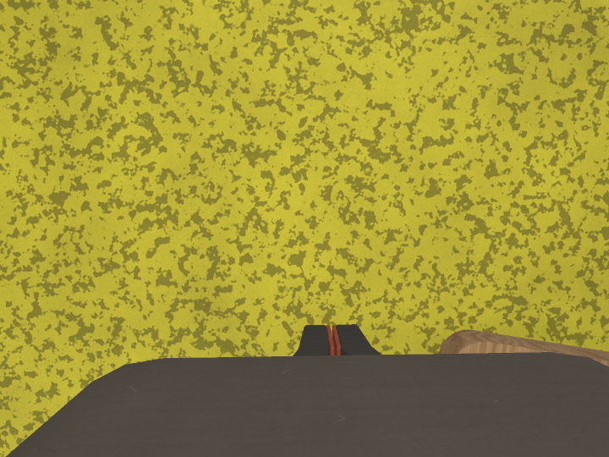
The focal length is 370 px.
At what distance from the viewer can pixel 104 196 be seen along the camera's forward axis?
0.549ft

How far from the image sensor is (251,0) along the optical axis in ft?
0.531

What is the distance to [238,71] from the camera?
164 millimetres

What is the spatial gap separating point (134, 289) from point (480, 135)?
0.169 metres

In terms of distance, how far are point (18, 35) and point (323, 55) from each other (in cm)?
13.4

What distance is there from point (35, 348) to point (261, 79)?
15.9 cm

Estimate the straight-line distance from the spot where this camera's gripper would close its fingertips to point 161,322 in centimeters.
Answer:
7.8

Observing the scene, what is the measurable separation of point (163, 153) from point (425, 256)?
125 millimetres

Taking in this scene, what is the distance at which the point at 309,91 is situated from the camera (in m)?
0.164

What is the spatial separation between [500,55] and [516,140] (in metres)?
0.037

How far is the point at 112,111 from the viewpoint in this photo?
0.541 feet

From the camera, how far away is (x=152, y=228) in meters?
0.168

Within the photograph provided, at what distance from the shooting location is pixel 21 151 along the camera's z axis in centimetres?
16.6

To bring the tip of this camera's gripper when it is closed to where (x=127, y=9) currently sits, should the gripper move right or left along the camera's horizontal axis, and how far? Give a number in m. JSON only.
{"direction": "left", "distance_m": 0.088}

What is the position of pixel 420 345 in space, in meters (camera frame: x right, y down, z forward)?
(0.053, 0.053, 0.170)

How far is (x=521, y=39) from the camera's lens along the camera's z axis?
0.162 meters

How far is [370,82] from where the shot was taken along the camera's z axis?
16.4cm

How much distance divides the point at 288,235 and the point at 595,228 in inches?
5.38

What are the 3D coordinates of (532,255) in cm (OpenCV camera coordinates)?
(10.2, 1.2, 16.8)

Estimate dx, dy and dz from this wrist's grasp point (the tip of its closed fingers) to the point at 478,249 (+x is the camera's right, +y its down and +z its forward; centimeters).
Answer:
(6.7, -3.5, 1.3)

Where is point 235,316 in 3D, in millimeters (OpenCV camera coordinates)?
(-31, 40, 170)
